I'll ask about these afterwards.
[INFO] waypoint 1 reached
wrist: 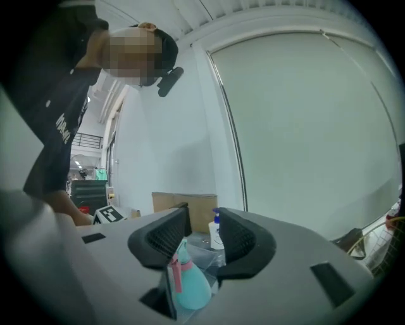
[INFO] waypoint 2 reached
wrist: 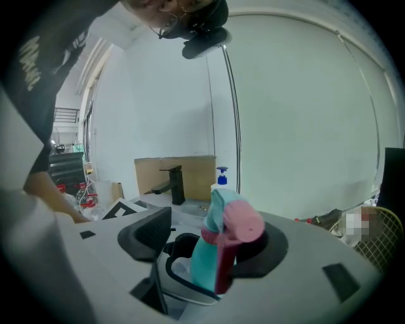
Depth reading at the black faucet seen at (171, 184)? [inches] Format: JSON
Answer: {"answer_in": 14.2}
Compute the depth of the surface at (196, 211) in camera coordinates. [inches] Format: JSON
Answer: {"answer_in": 13.4}
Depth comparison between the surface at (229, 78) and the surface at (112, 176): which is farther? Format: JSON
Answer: {"answer": "surface at (112, 176)"}
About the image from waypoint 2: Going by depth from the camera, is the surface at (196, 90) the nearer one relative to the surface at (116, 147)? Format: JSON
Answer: {"answer": true}
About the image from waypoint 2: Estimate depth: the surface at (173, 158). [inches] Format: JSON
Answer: {"answer_in": 19.5}
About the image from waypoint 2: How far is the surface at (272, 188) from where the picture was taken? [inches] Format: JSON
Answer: {"answer_in": 20.5}
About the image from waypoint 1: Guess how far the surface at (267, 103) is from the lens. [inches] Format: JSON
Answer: {"answer_in": 21.1}
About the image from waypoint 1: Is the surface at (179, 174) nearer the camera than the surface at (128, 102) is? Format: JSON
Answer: {"answer": true}
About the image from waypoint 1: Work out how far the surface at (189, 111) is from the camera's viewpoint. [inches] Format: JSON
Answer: {"answer_in": 25.4}
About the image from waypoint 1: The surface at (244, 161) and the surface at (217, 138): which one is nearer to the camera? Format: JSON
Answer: {"answer": "surface at (217, 138)"}
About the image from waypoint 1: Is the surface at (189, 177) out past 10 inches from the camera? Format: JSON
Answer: {"answer": true}
